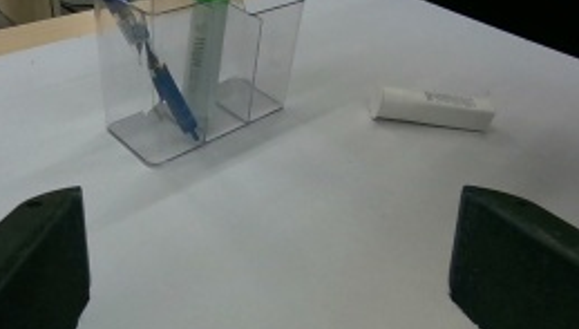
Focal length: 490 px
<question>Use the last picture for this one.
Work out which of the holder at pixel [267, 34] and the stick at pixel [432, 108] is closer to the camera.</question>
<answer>The holder.</answer>
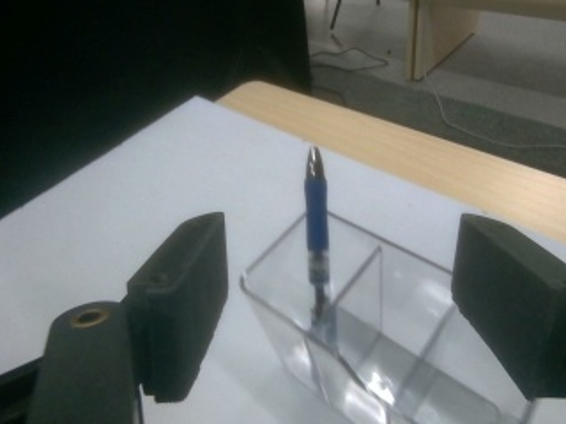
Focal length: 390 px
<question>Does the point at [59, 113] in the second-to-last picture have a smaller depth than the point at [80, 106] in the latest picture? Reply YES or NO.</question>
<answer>YES.</answer>
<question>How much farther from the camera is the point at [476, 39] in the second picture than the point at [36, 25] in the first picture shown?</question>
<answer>140.5 cm.</answer>
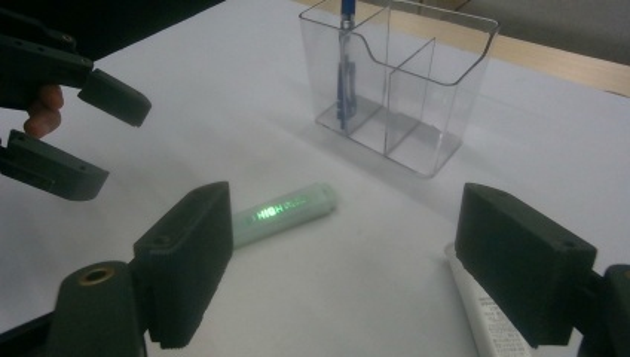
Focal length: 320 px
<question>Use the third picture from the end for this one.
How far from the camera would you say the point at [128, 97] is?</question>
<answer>About 29.1 cm.</answer>
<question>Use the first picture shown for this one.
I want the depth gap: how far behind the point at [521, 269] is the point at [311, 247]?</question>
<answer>About 18.9 cm.</answer>
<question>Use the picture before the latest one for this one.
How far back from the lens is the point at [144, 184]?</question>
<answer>About 42.1 cm.</answer>
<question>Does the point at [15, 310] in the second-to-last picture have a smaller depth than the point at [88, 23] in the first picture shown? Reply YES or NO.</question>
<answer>YES.</answer>
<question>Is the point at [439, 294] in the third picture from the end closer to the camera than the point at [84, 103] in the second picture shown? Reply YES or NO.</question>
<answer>YES.</answer>
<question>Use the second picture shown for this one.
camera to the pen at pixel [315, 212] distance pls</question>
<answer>About 19.9 cm.</answer>
